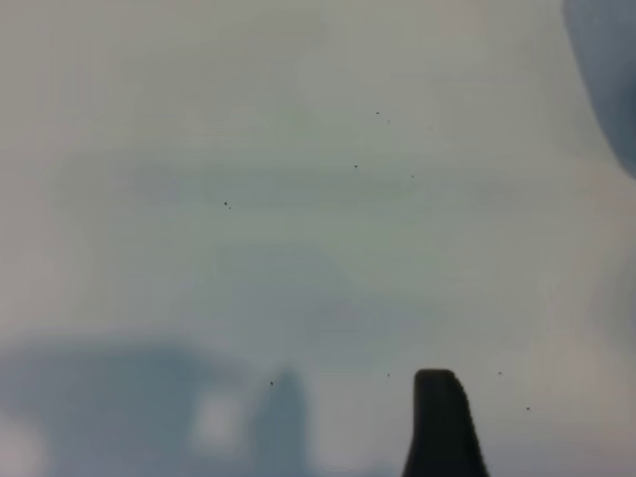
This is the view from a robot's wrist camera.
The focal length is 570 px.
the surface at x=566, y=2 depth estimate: 352 mm
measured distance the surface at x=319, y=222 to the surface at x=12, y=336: 142 mm
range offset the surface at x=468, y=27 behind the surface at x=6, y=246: 72 mm
